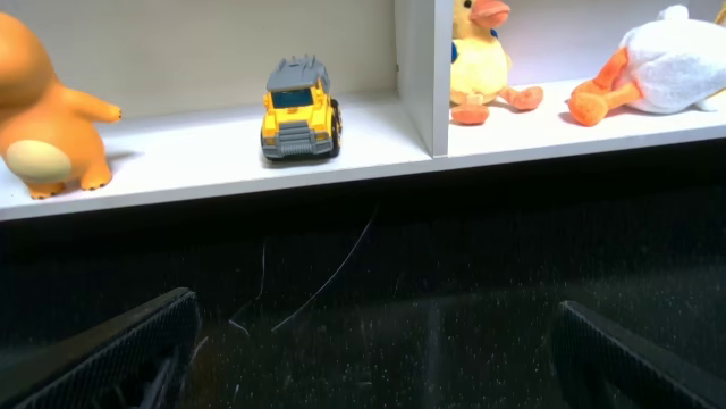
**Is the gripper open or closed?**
The gripper is open, with its two fingers far apart.

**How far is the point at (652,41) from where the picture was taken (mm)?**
Close to 302 mm.

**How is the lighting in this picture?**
Bright shelf, dark lower area

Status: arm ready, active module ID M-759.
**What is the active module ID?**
M-759

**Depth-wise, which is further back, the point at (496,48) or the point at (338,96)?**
It's the point at (338,96).

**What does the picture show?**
A white shelf holds an orange figure, a yellow and grey toy truck and two plush toys, above a dark, scratched surface with two black gripper fingers in front.

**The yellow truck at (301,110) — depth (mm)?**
Approximately 292 mm.

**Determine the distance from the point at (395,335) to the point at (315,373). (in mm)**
That's roughly 62 mm.

